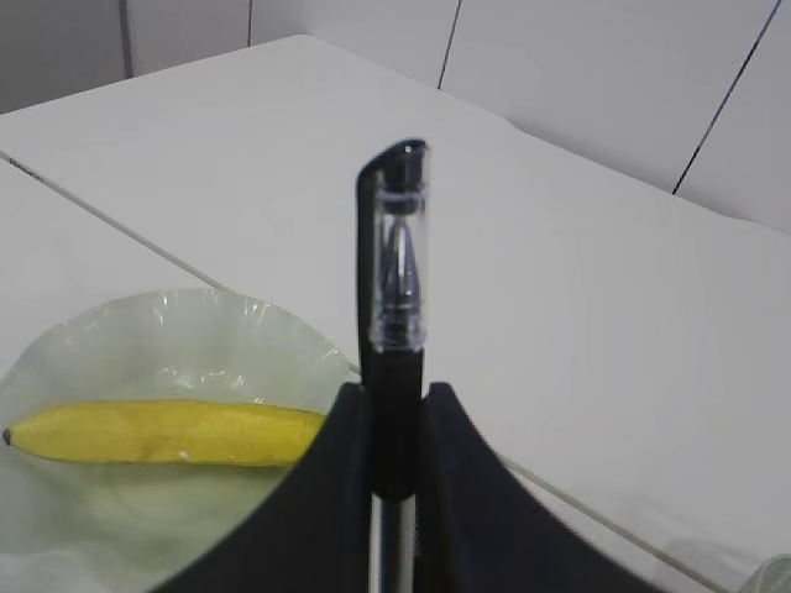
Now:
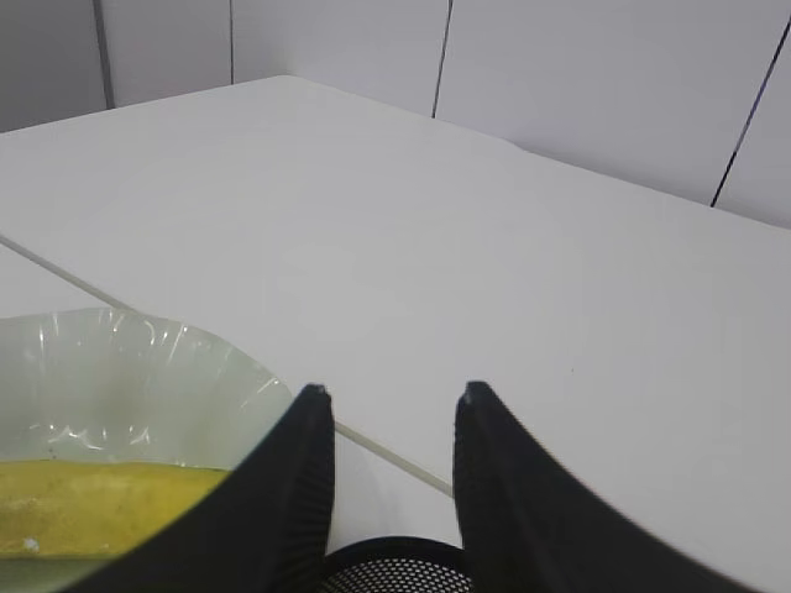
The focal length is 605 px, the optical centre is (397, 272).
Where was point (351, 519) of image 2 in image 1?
hidden
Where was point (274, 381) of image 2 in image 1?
[335, 350]
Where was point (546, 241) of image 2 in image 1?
[532, 225]
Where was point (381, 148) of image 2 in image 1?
[393, 123]
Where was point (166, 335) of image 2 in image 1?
[255, 309]
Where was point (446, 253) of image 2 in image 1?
[450, 234]
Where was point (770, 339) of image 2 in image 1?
[698, 321]
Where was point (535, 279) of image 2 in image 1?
[521, 262]
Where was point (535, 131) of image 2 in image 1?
[530, 112]
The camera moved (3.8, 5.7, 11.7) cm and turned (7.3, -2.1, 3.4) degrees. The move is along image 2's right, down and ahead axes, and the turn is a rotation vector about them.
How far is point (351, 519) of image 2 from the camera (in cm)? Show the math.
Same point in image 1: hidden, so can't triangulate
Estimated depth: about 30.4 cm
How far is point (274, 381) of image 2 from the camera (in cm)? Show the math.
Same point in image 1: (335, 350)
Lens distortion: small
With the camera's turn undone = (335, 350) rotated by (-7.3, 2.1, -3.4) degrees = (363, 433)
Disparity in x = 363 - 274 = 89 px
Pixels from centre = 363 - 397 = -34 px
Depth = (focal length * move right - pixels from centre * move ahead) / disparity = (605 * 3.8 - (-34) * 11.7) / 89 = (2299 - (-397.8)) / 89 = 2696.8 / 89 = 30.3 cm
